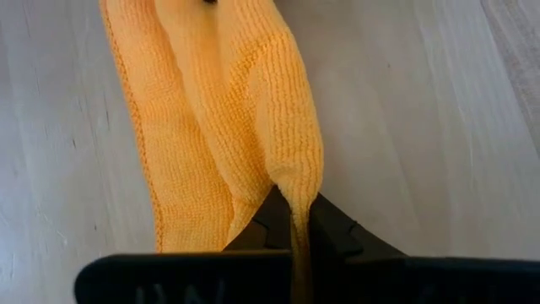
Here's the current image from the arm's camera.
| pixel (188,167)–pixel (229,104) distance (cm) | 3.7 |
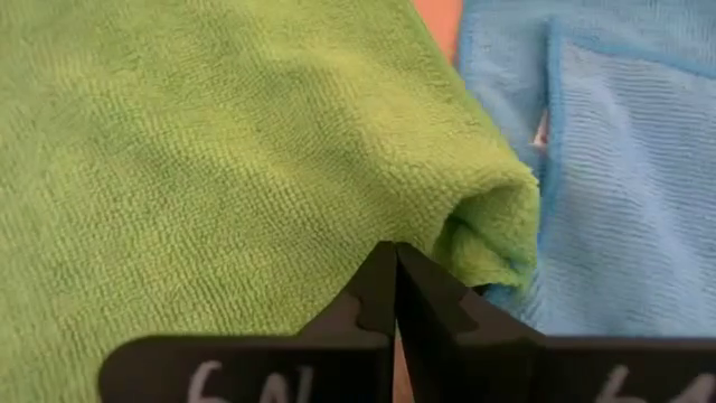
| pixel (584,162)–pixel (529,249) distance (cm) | 4.0 |
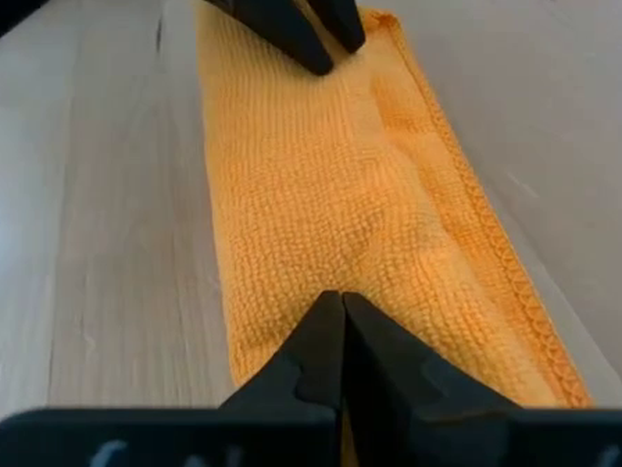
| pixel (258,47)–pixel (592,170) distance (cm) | 11.6 |
